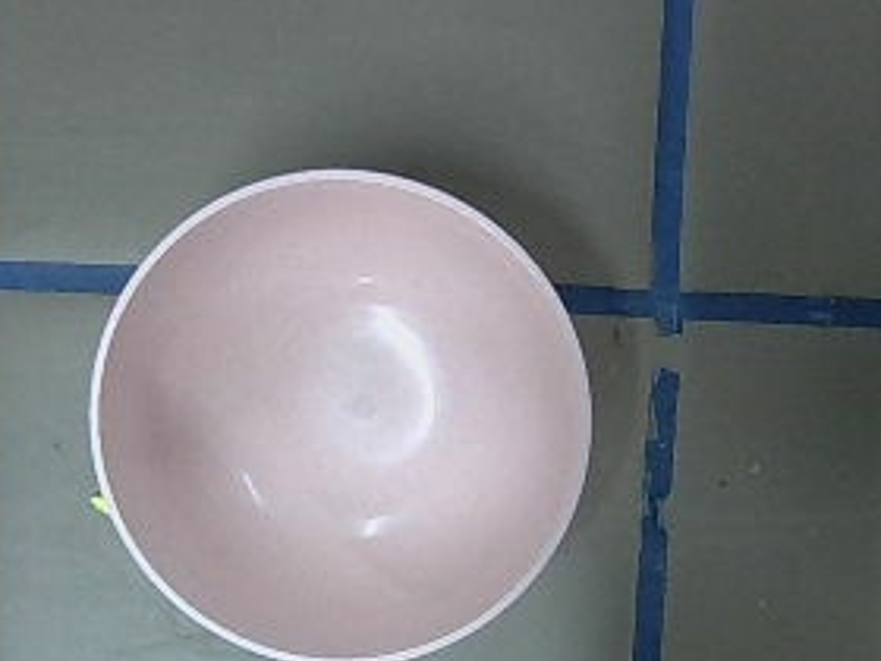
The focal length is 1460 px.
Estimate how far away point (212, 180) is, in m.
0.492
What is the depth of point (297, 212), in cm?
44.5
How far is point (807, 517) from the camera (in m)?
0.506
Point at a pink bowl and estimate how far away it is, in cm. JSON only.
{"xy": [341, 388], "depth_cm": 49.4}
